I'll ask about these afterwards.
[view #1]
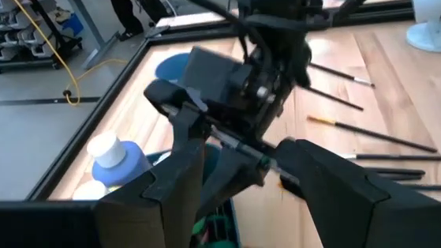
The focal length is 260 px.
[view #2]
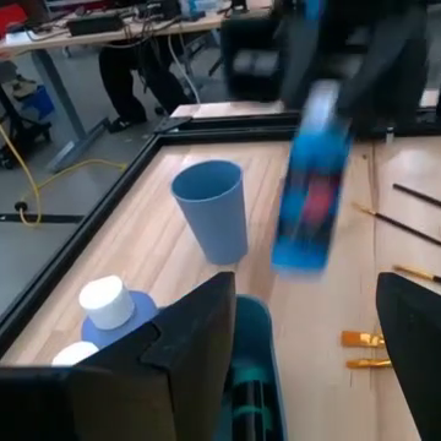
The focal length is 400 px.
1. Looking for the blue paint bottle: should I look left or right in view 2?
right
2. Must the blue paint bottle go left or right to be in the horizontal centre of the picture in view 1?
right
